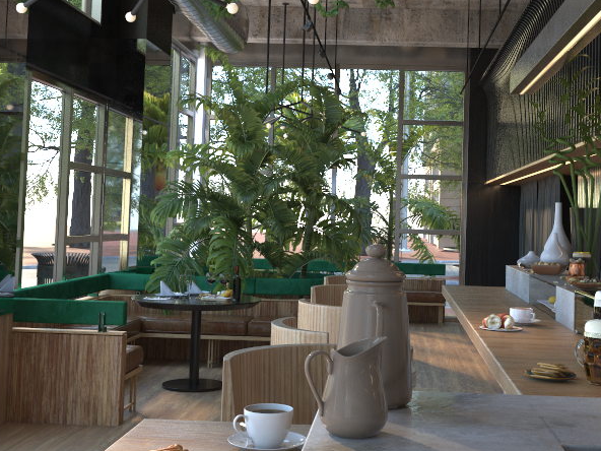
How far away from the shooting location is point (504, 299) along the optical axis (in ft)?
16.3

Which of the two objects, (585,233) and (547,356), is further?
(585,233)

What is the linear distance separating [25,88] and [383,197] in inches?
272

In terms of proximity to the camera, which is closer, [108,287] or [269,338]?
[269,338]

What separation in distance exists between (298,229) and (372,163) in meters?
4.25

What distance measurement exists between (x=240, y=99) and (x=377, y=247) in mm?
8986

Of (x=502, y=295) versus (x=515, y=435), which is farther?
(x=502, y=295)

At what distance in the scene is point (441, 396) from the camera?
1.40m

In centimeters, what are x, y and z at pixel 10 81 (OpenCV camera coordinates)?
(-197, -98, 624)

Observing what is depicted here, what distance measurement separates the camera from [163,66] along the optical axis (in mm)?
10153

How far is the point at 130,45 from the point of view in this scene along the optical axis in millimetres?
9434

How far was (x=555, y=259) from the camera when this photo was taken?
15.8 feet

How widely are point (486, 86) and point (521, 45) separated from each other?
3332 mm

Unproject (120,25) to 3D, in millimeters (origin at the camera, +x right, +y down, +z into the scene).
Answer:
(-1878, -2086, 9444)

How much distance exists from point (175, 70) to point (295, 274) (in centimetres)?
378

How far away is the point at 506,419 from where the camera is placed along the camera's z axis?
4.10ft

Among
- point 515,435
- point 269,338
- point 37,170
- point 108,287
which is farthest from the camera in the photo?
point 108,287

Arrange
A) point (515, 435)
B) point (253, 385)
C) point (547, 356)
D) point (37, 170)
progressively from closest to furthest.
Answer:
point (515, 435) → point (253, 385) → point (547, 356) → point (37, 170)

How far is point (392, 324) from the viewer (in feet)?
4.25

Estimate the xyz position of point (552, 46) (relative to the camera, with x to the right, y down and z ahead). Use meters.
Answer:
(1.19, -0.85, 4.15)

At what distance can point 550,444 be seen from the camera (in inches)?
43.7

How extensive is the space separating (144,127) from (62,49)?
1.72 m

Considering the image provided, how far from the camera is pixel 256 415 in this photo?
162 cm
